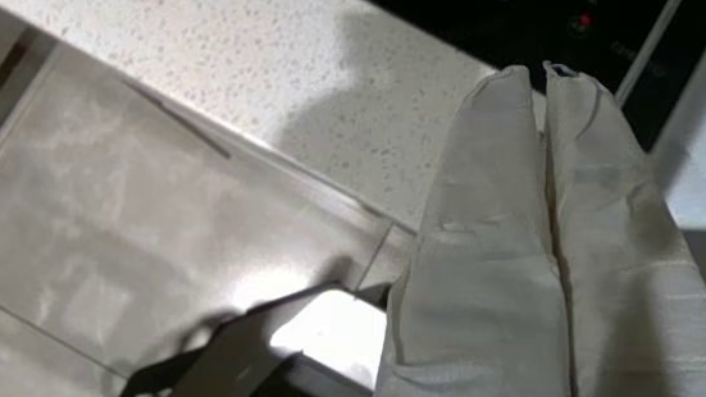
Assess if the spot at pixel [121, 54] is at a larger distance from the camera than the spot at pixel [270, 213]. Nope.
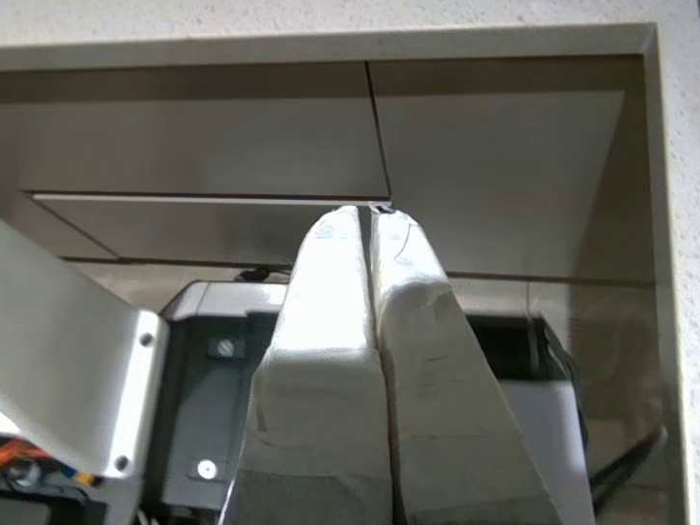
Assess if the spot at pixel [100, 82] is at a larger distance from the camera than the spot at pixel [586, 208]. Nope.
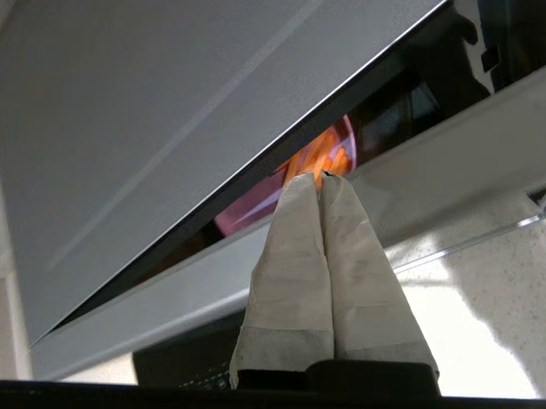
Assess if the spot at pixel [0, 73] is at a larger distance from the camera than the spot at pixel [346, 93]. Yep.
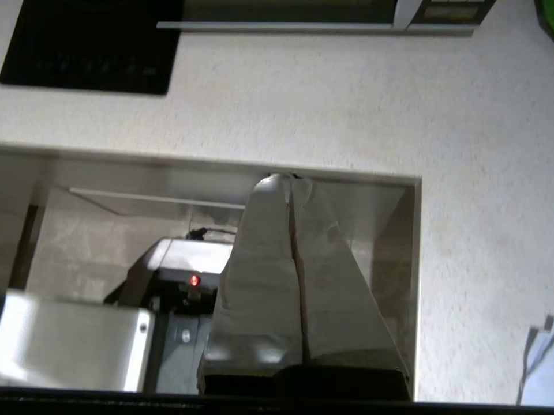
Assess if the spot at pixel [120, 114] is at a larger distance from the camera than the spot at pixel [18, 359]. Yep.
